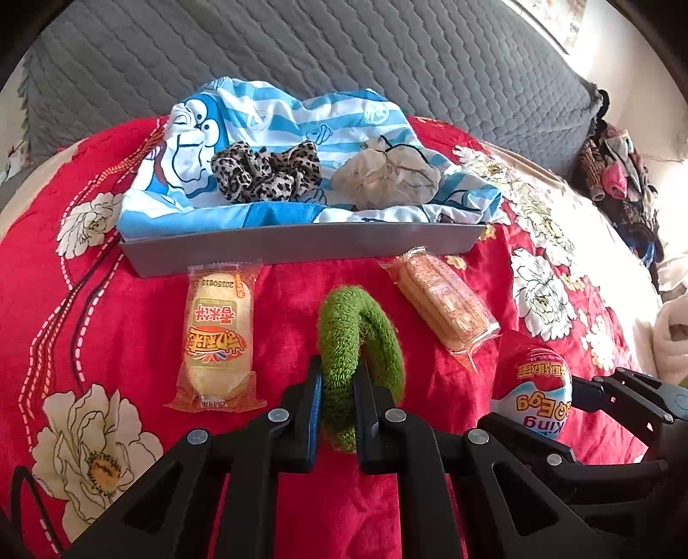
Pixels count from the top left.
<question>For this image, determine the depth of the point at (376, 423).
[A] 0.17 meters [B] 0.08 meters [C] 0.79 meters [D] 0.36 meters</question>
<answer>B</answer>
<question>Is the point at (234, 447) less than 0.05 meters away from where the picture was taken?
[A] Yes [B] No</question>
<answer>B</answer>
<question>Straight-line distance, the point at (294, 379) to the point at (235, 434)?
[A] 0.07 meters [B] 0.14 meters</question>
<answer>A</answer>
